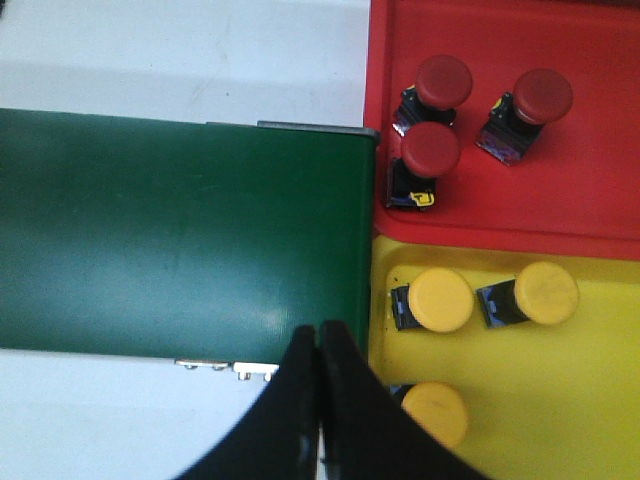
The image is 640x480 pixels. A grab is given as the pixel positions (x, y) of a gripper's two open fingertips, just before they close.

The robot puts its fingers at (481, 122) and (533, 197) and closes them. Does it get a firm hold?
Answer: No

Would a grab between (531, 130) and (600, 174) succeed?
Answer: No

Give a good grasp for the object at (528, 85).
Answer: [[491, 88], [559, 142]]

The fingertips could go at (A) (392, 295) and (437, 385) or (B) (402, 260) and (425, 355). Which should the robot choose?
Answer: B

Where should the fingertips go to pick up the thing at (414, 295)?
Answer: [[410, 260], [450, 349]]

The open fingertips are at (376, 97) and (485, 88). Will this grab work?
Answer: Yes

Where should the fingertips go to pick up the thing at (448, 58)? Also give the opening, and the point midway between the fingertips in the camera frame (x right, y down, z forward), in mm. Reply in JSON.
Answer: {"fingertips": [[394, 85], [471, 121]], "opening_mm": 59, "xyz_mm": [82, -88, 347]}

